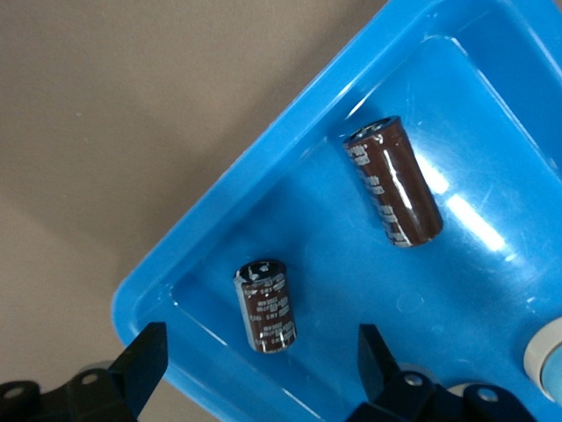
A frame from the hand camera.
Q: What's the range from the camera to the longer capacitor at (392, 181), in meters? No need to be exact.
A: 0.16 meters.
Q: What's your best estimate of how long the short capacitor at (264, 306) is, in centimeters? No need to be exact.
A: 5 centimeters.
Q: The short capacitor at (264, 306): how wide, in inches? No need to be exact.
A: 1 inch.
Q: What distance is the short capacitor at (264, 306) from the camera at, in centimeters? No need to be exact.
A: 18 centimeters.
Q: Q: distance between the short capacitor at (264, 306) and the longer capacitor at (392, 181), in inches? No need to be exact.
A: 4 inches.
